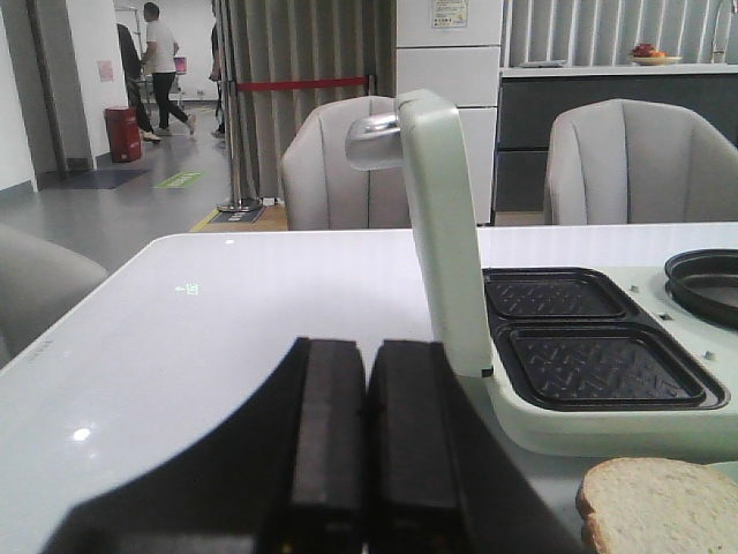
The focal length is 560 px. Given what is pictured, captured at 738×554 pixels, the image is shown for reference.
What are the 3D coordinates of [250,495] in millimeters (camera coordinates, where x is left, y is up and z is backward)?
(14, -29, -68)

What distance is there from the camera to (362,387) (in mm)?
101

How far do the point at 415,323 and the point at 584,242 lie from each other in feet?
1.25

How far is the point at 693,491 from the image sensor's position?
0.32 m

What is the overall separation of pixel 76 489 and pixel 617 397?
0.37 m

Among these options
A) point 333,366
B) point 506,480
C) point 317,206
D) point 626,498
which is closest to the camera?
point 506,480

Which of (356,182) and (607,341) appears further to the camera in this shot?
(356,182)

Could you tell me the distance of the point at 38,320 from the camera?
700 mm

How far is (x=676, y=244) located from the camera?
2.771 feet

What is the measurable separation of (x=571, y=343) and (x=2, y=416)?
1.530ft

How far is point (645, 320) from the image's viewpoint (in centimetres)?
47.2

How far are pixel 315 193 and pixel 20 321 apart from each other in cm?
96.0

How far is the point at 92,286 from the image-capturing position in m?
0.75

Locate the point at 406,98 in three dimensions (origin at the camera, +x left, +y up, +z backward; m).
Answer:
(-0.028, 0.119, -0.440)

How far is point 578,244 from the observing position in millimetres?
856

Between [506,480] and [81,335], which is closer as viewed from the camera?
[506,480]

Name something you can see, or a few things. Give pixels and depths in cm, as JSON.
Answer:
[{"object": "open lid", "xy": [444, 231], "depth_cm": 31.7}]

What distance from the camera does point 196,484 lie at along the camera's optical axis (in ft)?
0.23
